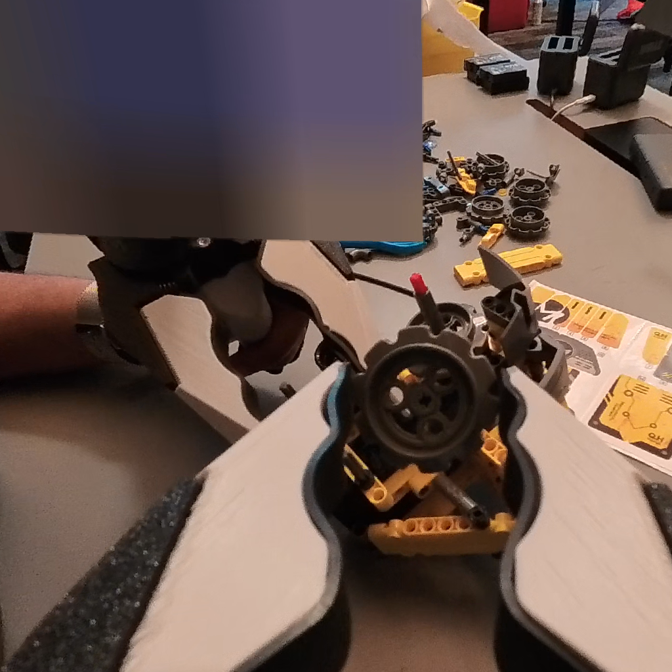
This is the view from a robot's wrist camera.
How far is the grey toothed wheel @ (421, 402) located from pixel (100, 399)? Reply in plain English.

Roughly 12.1 in.

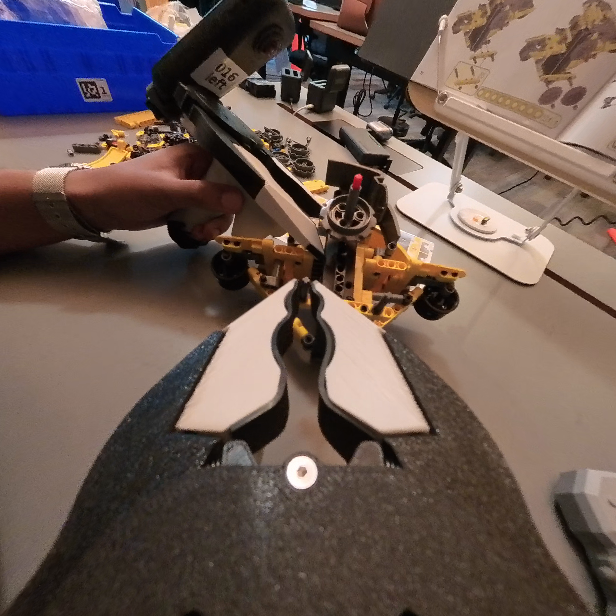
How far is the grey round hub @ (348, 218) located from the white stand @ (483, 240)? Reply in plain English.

Roughly 12.6 in.

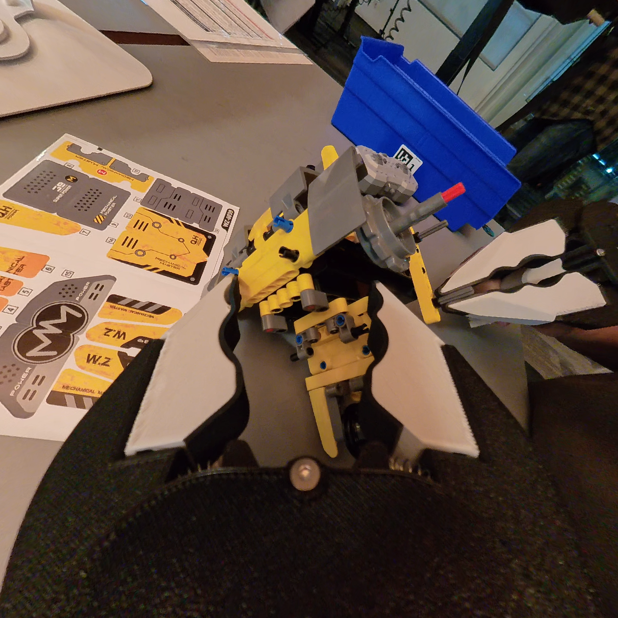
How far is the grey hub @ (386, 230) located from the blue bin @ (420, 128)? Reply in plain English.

Roughly 13.6 in.

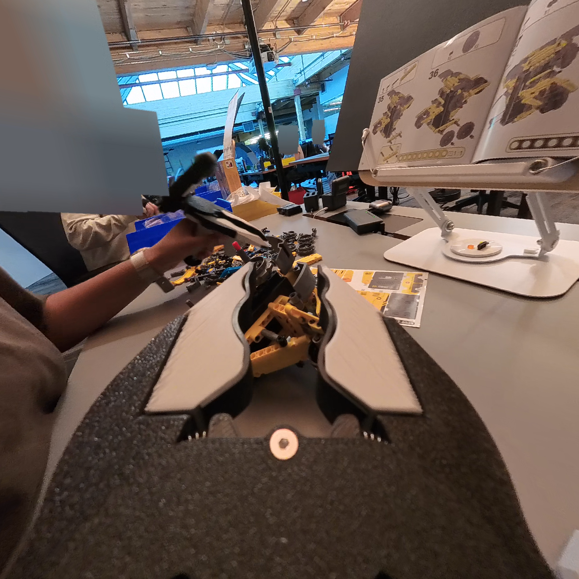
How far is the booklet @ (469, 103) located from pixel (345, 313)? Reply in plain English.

Roughly 11.9 in.

